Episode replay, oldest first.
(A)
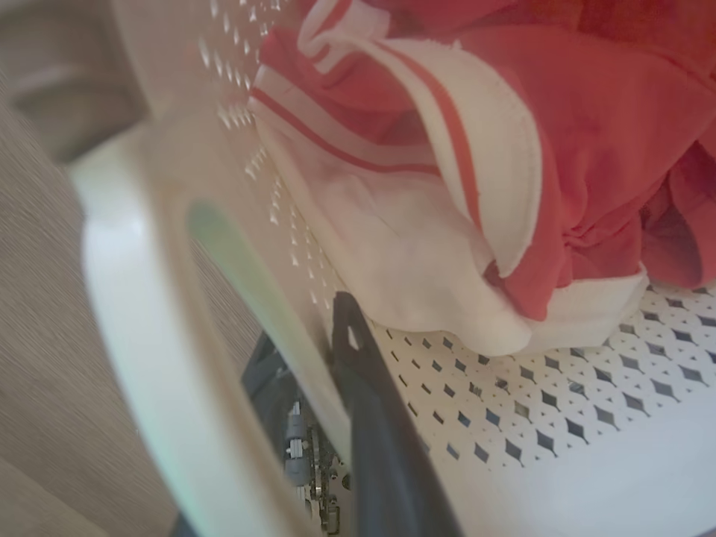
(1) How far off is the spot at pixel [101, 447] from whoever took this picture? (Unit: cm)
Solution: 44.7 cm
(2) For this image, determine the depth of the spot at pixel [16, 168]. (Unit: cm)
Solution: 31.3 cm
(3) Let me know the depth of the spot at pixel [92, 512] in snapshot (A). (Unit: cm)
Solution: 48.8 cm
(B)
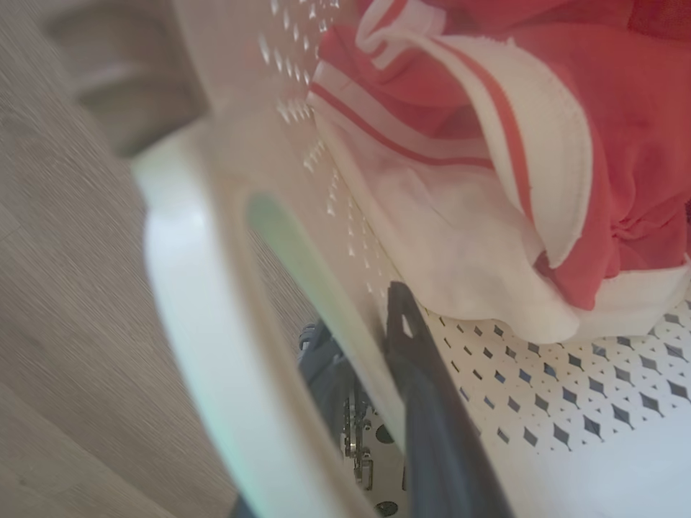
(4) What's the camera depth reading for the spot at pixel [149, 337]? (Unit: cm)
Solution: 44.3 cm
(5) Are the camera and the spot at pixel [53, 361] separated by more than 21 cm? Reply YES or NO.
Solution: YES
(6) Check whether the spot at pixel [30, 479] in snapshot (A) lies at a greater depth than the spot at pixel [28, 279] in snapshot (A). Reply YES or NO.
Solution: YES
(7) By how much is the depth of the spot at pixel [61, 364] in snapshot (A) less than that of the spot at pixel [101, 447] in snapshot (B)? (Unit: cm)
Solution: 12.3 cm
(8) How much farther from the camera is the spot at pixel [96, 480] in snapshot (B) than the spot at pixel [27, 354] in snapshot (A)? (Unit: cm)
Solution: 16.1 cm
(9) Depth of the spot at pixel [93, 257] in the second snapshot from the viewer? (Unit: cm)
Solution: 40.5 cm
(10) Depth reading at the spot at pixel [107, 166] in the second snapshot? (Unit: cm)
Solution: 36.7 cm
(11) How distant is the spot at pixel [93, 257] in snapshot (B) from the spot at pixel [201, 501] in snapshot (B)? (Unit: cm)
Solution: 41.2 cm
